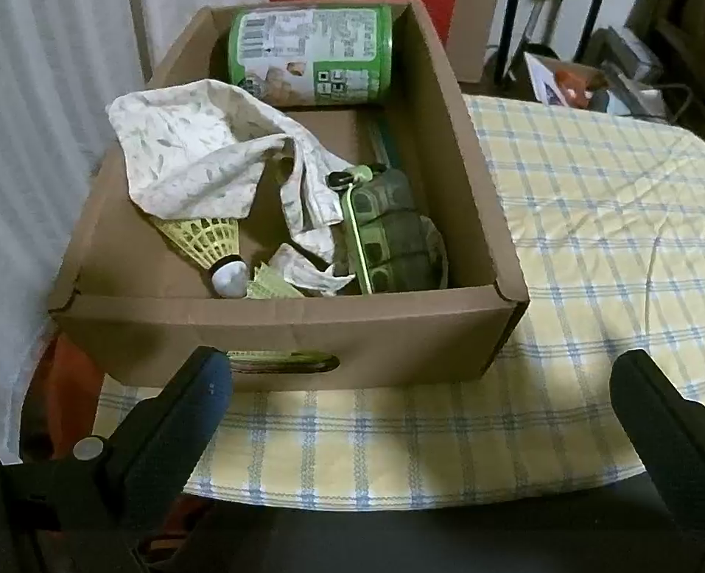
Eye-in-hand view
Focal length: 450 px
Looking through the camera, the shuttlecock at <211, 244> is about 0.29 m away.
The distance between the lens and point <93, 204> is 0.23 m.
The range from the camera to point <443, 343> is 0.22 m.
